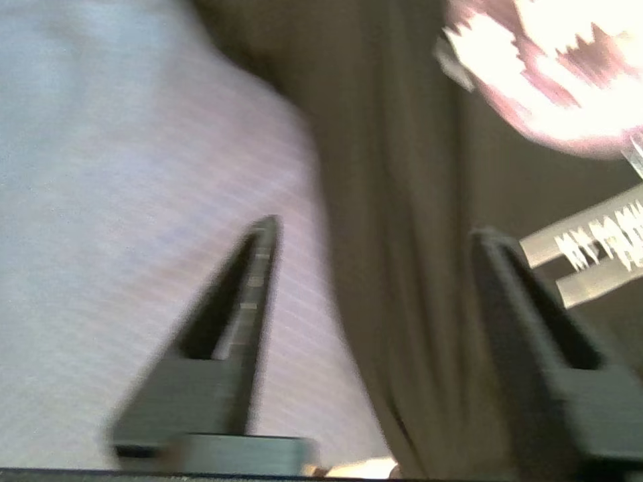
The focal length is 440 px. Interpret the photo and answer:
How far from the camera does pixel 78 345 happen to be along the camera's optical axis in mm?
218

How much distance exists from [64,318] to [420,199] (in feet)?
0.59

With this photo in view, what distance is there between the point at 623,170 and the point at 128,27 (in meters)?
0.24

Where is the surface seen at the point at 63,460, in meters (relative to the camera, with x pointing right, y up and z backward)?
(-0.142, -0.121, -0.241)

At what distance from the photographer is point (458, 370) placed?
0.647ft

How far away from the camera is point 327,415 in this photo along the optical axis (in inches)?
9.06

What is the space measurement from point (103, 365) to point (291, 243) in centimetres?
11.3

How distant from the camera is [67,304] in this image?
21.4 cm

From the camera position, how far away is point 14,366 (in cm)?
22.3

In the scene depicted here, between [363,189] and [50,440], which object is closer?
[363,189]

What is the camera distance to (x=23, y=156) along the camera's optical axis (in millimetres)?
210

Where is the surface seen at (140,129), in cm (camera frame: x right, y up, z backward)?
(-8.5, 5.2, -20.8)

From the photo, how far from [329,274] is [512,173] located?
9.7 centimetres

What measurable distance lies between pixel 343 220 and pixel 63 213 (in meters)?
0.13

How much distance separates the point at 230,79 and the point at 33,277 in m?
0.13

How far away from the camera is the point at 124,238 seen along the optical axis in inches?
8.23

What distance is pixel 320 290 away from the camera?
0.702 ft

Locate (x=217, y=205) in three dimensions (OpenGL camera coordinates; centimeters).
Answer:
(-4.9, 1.7, -20.8)

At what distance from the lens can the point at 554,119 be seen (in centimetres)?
19.7
